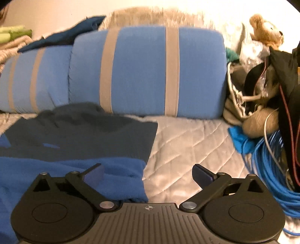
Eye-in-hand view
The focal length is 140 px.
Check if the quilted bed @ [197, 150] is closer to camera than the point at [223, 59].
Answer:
Yes
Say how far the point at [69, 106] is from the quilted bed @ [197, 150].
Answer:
It's about 425 mm.
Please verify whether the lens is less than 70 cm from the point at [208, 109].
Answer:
Yes
